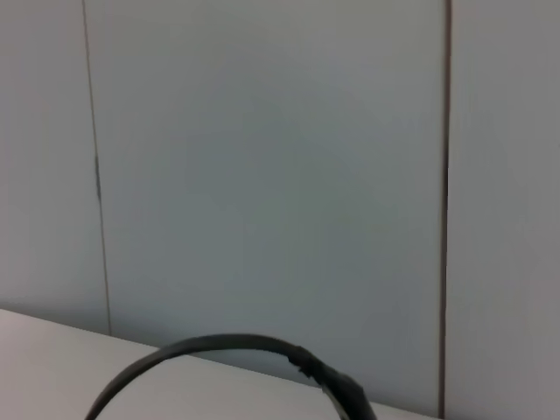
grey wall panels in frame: Y
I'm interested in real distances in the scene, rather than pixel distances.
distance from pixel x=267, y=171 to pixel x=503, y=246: 8.5 inches
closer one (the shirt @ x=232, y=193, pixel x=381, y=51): no shirt visible
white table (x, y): x=44, y=368
